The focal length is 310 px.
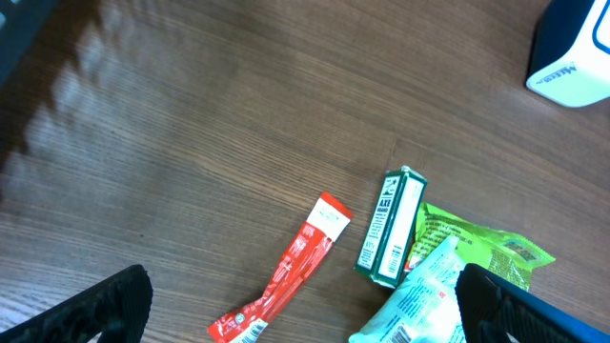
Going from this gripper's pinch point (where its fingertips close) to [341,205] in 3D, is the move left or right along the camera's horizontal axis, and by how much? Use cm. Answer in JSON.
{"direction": "right", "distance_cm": 3.3}

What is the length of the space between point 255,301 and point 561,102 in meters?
0.404

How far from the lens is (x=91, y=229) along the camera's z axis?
8.91 inches

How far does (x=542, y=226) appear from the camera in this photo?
341 millimetres

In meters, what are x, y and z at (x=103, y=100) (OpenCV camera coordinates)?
(-0.157, -0.056, 0.238)

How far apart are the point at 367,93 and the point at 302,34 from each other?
0.083 m

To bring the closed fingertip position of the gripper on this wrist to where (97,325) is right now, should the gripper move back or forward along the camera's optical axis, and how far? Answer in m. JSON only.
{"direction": "back", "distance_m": 0.023}

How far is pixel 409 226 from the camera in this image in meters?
0.257

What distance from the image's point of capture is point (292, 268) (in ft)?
0.816

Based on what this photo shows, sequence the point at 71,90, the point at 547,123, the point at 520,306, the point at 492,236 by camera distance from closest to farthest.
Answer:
the point at 520,306 < the point at 71,90 < the point at 492,236 < the point at 547,123

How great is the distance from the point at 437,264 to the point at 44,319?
0.839ft

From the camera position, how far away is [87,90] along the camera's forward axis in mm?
236

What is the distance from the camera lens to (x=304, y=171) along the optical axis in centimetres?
27.4

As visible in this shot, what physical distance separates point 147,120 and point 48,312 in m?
0.205

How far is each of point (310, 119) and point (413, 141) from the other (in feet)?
0.353

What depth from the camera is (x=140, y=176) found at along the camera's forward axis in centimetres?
23.9

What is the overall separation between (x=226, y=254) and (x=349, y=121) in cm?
16.1

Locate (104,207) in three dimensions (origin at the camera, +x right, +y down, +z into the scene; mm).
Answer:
(-151, 26, 230)

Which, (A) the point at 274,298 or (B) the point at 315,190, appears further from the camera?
(B) the point at 315,190

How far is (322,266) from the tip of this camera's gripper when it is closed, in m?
0.181

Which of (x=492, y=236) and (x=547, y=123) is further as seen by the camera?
(x=547, y=123)

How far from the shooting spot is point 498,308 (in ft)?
0.248

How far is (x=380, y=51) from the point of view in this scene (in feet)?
1.017

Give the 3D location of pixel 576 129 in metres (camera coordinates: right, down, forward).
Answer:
(0.328, -0.053, 0.371)

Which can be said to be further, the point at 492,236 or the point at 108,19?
the point at 492,236

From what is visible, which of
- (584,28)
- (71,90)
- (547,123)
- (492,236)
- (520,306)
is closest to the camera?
(520,306)

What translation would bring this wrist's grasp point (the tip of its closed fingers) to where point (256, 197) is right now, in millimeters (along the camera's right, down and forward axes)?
(-40, -12, 166)
